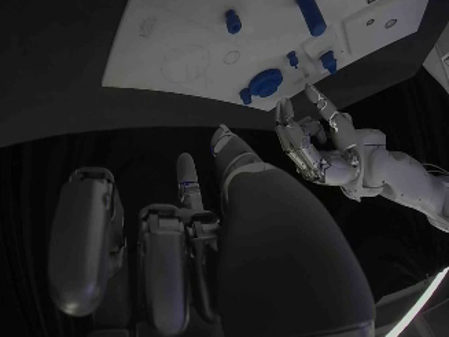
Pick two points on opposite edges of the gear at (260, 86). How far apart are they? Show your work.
Real size ≈ 5.8 cm
Endpoints: (252, 96), (277, 70)
Apparent size = √((277 - 252)² + (96 - 70)²) = 36 px
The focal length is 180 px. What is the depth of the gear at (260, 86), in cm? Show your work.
Depth = focal length · real size / apparent size = 180 · 5.8 / 36 = 29.0 cm
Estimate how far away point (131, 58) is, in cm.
16.0
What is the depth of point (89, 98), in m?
0.186
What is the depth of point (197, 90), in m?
0.268
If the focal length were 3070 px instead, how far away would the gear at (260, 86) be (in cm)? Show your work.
Depth = focal length · real size / apparent size = 3070 · 5.8 / 36 = 494.6 cm
